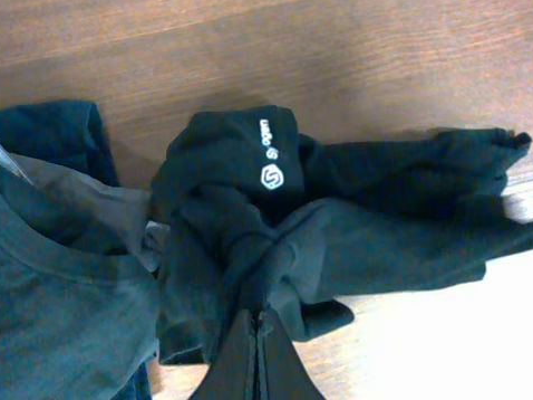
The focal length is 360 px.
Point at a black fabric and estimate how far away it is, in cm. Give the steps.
Pixel: (50, 131)
Endpoints: (44, 159), (64, 99)
Span in pixels = √((64 - 44)² + (159 - 99)²) = 63 px
Physical span ≈ 6.0 cm
Depth = focal length · physical span / span in pixels = 360 · 6.0 / 63 = 34.3 cm
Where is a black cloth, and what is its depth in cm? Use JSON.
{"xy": [379, 220], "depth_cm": 35.0}
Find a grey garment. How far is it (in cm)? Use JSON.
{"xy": [30, 311], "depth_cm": 24.8}
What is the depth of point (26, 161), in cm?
32.2
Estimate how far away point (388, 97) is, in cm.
38.7
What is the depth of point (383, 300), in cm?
38.0
